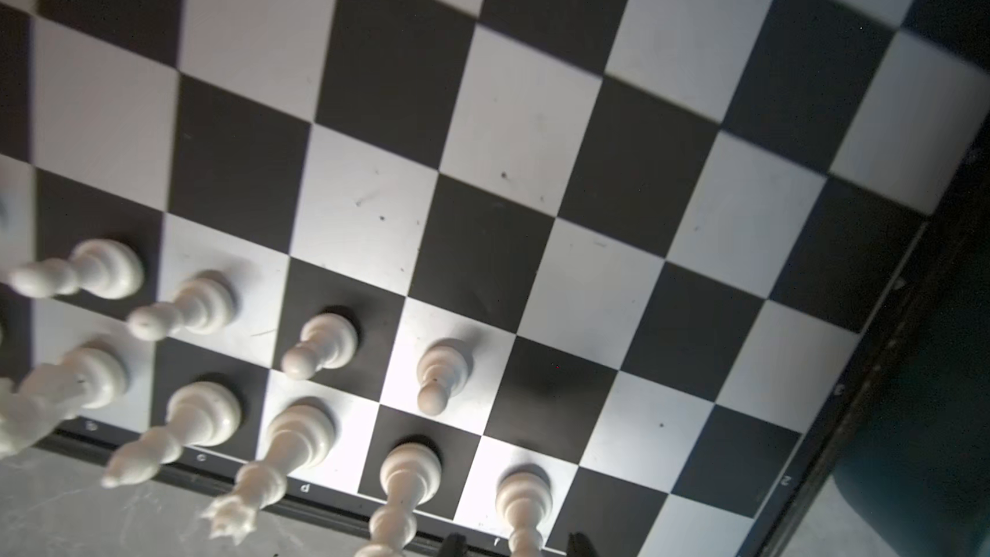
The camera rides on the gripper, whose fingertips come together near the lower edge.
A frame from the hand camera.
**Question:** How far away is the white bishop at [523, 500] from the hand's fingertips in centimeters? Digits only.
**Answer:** 3.5

